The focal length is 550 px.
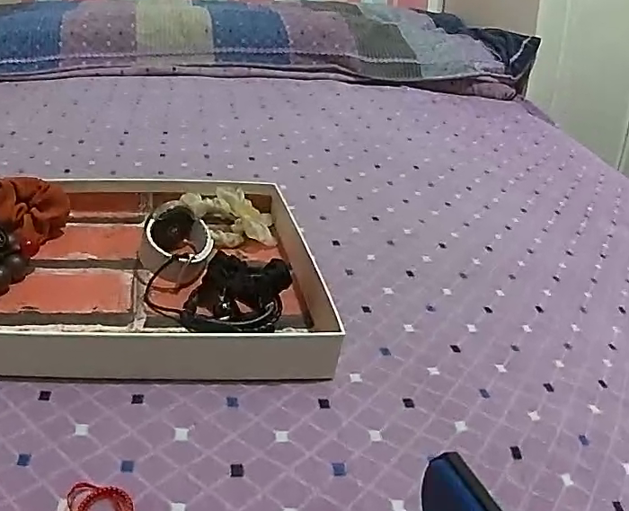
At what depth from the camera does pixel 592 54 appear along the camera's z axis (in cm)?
131.2

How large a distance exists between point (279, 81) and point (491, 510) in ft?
3.697

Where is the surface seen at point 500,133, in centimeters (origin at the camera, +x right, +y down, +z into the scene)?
(36.1, -23.3, 100.6)

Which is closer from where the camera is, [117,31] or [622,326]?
[622,326]

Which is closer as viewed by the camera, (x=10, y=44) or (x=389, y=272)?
(x=389, y=272)

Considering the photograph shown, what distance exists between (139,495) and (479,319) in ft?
0.939

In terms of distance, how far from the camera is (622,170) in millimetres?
1493

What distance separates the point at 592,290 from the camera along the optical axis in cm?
48.9

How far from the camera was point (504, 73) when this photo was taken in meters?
1.307

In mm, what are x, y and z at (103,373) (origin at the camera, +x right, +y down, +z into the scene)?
(-117, 66, 290)

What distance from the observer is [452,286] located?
455 mm

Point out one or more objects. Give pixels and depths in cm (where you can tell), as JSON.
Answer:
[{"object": "white bangle", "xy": [170, 262]}, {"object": "orange scrunchie", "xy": [18, 207], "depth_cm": 41.1}, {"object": "cream scrunchie", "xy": [234, 209], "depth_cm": 47.4}, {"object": "patchwork pillow", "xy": [99, 38], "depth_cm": 104.8}, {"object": "shallow white tray", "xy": [80, 357], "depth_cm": 28.3}]

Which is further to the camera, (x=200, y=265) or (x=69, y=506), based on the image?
(x=200, y=265)

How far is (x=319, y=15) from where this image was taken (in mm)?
1246

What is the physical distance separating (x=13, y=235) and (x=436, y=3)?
1766 millimetres

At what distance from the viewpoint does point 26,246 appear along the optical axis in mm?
385

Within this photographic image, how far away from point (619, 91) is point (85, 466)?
1621 millimetres

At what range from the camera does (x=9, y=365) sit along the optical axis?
27.5 centimetres
